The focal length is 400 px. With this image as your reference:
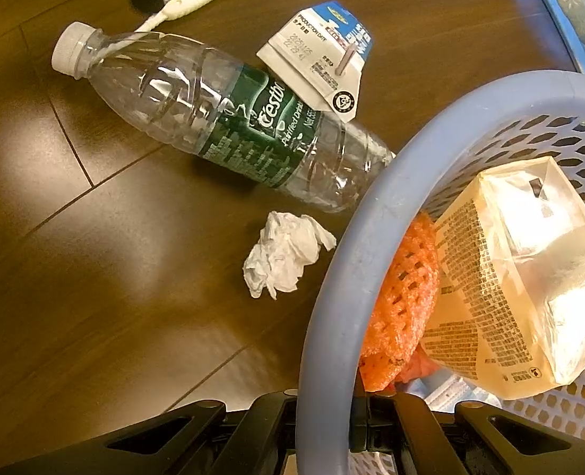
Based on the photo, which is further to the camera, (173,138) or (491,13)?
(491,13)

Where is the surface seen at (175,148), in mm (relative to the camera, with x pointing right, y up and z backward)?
(-72, 56, -235)

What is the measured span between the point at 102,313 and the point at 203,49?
0.530 feet

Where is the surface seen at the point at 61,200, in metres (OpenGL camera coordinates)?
(-0.133, 0.025, -0.201)

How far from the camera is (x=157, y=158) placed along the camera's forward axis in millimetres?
229

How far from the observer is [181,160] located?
236 millimetres

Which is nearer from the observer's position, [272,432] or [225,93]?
[272,432]

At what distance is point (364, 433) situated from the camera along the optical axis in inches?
3.21

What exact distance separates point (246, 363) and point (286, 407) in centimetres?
15.8

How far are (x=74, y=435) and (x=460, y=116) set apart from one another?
0.806ft

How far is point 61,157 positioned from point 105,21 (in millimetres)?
99

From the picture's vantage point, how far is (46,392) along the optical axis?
18.5 cm

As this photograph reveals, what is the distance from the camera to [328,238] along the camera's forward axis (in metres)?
0.258

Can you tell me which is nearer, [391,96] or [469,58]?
[391,96]

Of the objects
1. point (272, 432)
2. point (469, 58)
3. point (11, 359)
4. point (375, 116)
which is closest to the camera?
point (272, 432)

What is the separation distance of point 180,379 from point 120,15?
0.242m

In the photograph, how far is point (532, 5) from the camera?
489 mm

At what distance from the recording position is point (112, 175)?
21.6cm

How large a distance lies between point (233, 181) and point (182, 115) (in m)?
0.059

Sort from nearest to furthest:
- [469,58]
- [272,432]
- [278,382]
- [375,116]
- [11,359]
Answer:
[272,432] < [11,359] < [278,382] < [375,116] < [469,58]

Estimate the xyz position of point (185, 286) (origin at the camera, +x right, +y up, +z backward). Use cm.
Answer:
(-6.4, -2.8, -22.9)

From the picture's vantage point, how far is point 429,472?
56 mm

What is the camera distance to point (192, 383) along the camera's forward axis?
22.3cm
